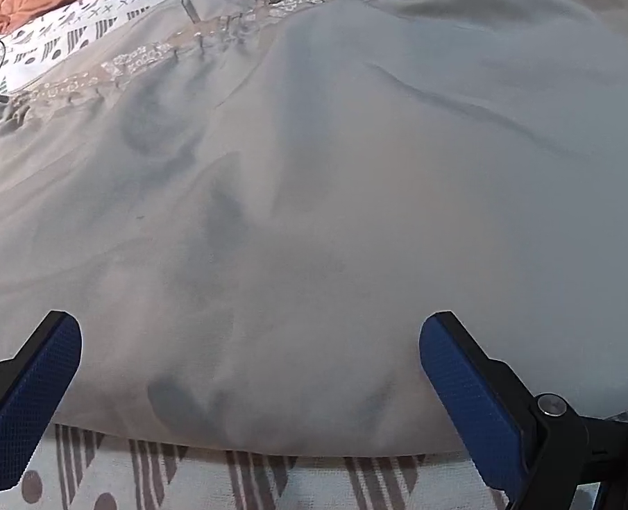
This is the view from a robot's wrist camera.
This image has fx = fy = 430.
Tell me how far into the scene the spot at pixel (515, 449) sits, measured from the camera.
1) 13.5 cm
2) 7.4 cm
2)
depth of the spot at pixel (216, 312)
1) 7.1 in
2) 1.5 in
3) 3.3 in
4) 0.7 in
1)
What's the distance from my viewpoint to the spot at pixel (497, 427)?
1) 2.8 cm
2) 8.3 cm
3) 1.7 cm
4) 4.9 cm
2)
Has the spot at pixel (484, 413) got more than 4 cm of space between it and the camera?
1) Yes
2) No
1)
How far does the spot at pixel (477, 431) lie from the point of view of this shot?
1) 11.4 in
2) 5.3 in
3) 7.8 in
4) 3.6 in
4)
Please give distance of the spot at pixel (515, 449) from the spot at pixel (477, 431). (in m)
0.018 m.
